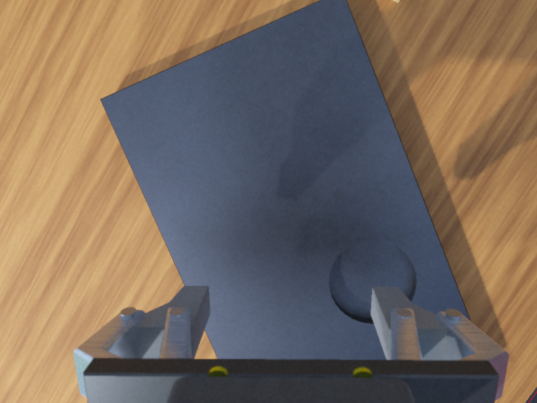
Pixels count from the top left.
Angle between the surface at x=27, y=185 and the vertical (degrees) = 90
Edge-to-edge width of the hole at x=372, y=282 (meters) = 0.04
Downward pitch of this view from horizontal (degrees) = 80
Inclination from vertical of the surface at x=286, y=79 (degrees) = 90
